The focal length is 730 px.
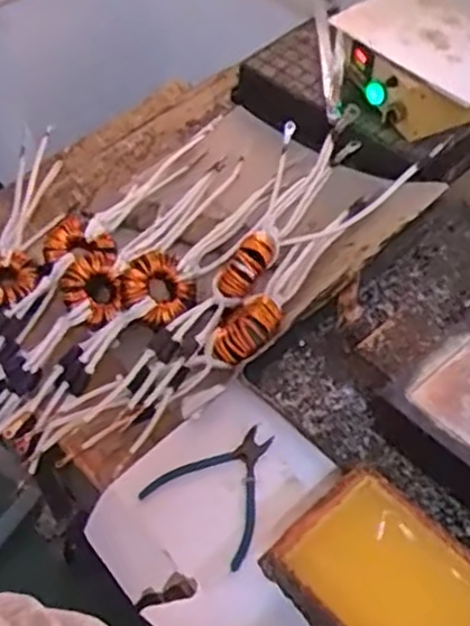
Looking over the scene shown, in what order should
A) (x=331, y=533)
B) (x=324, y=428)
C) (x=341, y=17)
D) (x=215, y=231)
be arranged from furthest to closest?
1. (x=341, y=17)
2. (x=215, y=231)
3. (x=324, y=428)
4. (x=331, y=533)

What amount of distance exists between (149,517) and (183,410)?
0.132m

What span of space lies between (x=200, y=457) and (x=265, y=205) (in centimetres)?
35.6

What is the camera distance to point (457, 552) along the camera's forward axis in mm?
647

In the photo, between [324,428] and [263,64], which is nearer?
[324,428]

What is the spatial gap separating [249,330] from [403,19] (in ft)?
1.667

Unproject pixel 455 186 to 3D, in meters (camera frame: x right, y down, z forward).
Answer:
(0.298, -0.171, 1.017)

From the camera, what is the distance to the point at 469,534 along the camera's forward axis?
71.2cm

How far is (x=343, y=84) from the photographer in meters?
1.076

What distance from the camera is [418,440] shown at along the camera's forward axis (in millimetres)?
746

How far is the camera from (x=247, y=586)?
2.250ft

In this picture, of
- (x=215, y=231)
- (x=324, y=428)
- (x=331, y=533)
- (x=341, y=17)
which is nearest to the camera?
(x=331, y=533)

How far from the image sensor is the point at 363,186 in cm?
101.7

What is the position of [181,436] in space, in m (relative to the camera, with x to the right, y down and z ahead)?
(-0.059, 0.134, 0.785)

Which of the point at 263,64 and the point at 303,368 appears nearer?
the point at 303,368

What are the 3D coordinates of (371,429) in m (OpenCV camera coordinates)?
(0.144, 0.123, 0.779)

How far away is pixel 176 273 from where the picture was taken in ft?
2.909

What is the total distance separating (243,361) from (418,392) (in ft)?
0.634

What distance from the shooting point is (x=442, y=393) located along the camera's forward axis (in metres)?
0.713

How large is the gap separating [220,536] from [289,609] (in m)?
0.092

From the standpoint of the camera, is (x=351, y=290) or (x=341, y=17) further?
(x=341, y=17)

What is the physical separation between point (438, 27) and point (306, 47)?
8.68 inches

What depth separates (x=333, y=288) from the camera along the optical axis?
2.768ft
